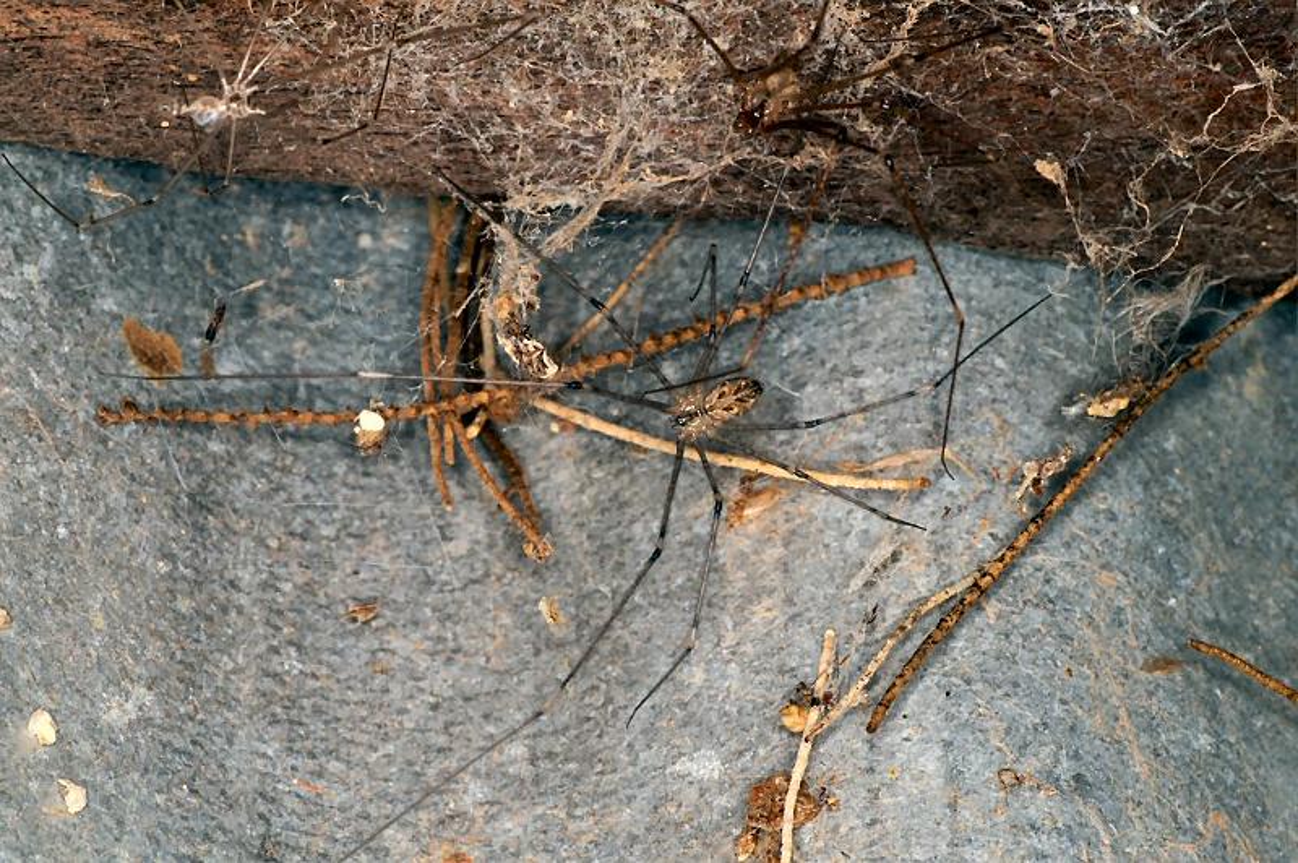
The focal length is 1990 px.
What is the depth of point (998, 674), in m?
0.126
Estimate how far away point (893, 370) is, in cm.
13.5
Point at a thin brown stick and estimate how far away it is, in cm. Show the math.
Pixel: (505, 395)
Opposite edges: (103, 420), (914, 271)
Size in pixels = sqrt((914 - 103)^2 + (420 - 271)^2) = 825 px
Actual size ≈ 5.7 cm
Depth = focal length * actual size / size in pixels = 1990 * 5.7 / 825 = 13.7 cm
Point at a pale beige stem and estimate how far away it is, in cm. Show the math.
Pixel: (719, 456)
Opposite edges: (531, 404), (927, 485)
Size in pixels = sqrt((927 - 531)^2 + (485 - 404)^2) = 404 px
Actual size ≈ 2.8 cm
Depth = focal length * actual size / size in pixels = 1990 * 2.8 / 404 = 13.8 cm
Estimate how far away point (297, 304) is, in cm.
14.2
